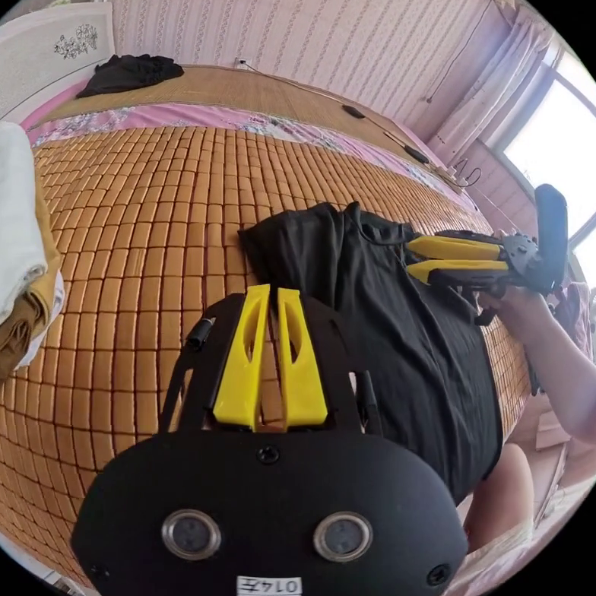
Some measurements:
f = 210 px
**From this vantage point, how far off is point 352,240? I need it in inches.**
15.0

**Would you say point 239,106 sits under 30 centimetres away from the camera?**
No.

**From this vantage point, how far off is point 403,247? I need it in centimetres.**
45.3

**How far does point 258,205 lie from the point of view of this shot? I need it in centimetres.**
35.2

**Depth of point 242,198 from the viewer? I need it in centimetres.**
34.7

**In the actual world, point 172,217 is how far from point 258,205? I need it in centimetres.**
14.8

